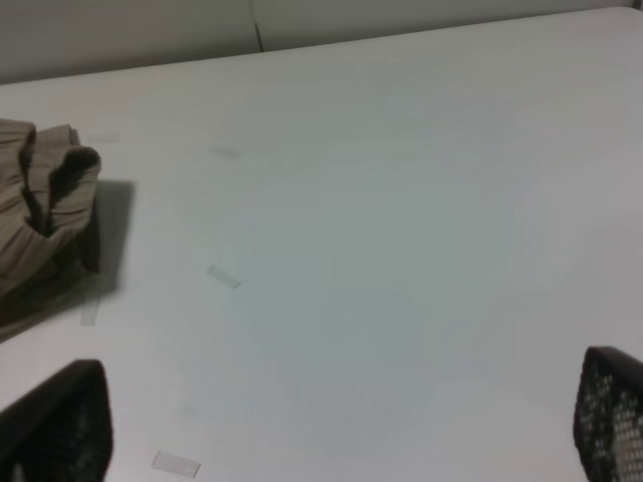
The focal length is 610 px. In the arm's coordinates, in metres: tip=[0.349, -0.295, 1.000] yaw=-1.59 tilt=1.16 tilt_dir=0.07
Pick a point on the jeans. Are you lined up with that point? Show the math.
Jeans: pixel (40, 211)
Where the gripper would land if lowered vertically: below the image
Error right in the image ~ -0.238 m
Error up in the image ~ 0.272 m
Image right, in the arm's axes = (cos(yaw), sin(yaw)) = (cos(-1.59), sin(-1.59)) = (-0.019, -1.000)
Image up, in the arm's axes = (-sin(yaw), cos(yaw)) = (1.000, -0.019)
Move = error right * image right + error up * image up = -0.238 * (-0.019, -1.000) + 0.272 * (1.000, -0.019) = (0.277, 0.233) m
New position = tip + move = (0.349, -0.295) + (0.277, 0.233) = (0.626, -0.062) m
Distance to move = sqrt(0.277**2 + 0.233**2) = 0.362 m
Lined up (within 0.02 m)? 0.362 >= 0.02, so no
